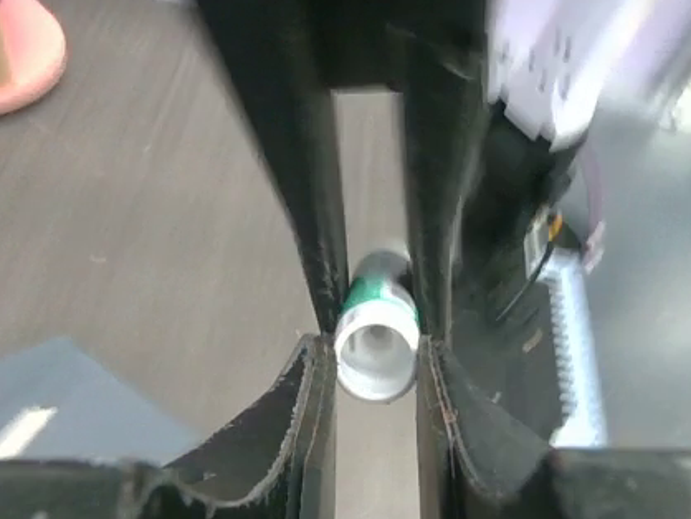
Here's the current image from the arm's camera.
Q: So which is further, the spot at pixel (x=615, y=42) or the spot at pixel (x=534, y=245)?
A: spot at pixel (x=534, y=245)
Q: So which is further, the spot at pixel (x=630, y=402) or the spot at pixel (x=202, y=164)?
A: spot at pixel (x=202, y=164)
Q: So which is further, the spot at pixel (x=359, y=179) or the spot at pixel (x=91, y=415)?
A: spot at pixel (x=359, y=179)
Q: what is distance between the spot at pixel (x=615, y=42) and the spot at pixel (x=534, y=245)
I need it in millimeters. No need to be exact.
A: 218
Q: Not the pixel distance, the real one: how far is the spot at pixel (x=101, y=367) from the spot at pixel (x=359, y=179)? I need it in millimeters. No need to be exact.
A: 298
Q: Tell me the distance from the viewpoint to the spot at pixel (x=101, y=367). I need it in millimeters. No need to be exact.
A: 478
